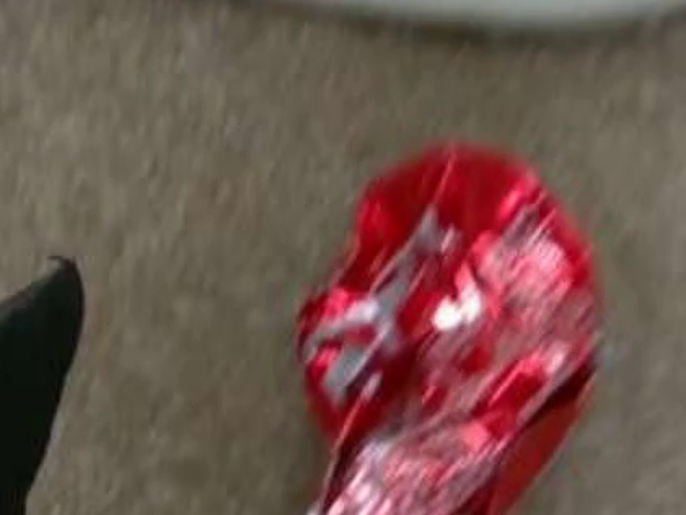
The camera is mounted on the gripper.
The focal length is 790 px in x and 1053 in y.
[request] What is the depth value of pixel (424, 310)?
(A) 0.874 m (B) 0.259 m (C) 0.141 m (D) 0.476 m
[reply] C
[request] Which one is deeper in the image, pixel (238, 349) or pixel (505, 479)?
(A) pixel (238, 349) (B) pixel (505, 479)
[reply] A
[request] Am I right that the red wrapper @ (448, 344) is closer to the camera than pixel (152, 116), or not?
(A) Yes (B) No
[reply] A
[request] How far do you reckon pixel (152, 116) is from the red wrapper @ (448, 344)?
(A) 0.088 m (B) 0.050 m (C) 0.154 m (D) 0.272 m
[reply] A
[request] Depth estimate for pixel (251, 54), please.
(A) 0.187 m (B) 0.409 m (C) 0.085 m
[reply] A
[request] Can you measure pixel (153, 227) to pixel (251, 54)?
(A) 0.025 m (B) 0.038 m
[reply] B
